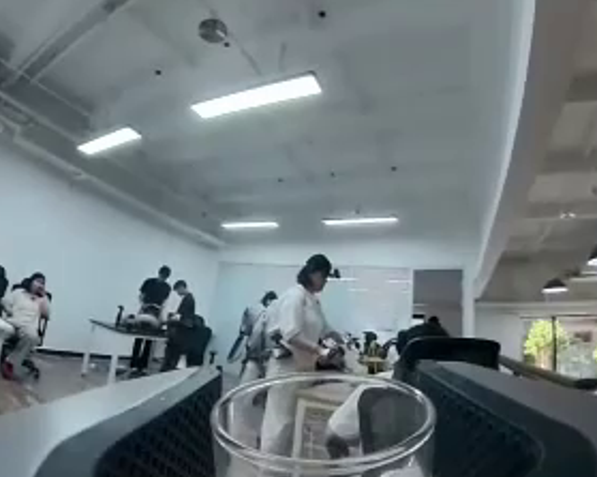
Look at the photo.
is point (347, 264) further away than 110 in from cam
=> yep
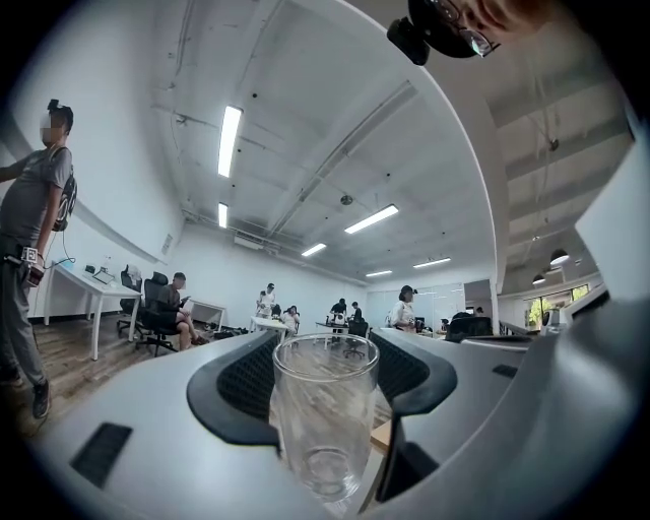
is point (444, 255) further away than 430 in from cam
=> nope
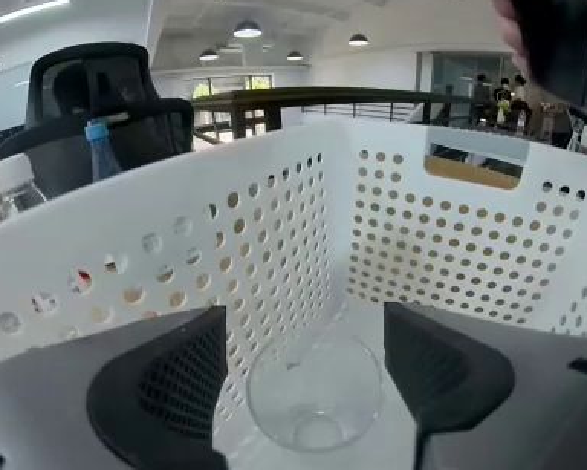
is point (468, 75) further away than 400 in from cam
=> nope
